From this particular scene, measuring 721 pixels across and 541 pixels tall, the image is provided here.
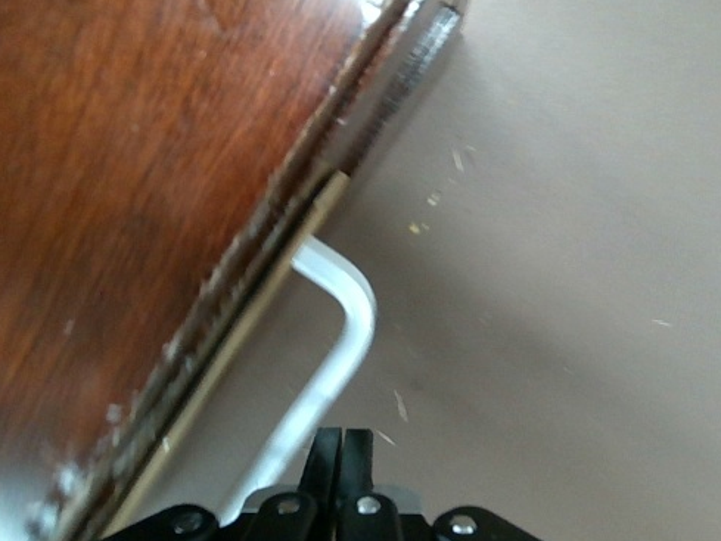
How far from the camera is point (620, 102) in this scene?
28.0 centimetres

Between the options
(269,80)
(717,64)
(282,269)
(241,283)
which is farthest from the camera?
(717,64)

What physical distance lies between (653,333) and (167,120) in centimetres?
29.0

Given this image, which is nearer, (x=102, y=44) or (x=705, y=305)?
(x=102, y=44)

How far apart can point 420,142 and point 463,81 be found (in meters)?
0.04

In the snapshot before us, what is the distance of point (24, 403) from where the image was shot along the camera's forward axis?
0.378 feet

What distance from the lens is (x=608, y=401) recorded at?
31.9 centimetres

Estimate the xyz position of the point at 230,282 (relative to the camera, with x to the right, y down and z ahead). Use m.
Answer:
(-0.025, 0.002, 0.110)

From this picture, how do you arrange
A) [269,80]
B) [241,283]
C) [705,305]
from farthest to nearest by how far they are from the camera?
[705,305] > [241,283] > [269,80]

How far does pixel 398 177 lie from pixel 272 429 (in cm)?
16.8

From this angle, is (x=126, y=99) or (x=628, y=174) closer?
(x=126, y=99)

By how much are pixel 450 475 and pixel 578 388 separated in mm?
92

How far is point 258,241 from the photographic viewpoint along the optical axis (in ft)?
0.36

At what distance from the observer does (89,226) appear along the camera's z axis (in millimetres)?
104

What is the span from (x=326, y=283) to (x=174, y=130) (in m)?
0.07

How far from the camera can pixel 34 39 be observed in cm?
9.7

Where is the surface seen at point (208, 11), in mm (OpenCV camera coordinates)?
(-25, -43, 93)

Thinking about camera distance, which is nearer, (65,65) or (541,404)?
(65,65)

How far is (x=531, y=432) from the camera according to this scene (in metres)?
0.33

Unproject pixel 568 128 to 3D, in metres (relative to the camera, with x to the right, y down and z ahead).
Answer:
(0.106, -0.072, 0.286)

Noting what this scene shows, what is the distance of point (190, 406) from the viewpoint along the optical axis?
13.9cm

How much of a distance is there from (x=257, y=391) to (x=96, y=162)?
0.847 feet

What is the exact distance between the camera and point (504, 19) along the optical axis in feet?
0.91
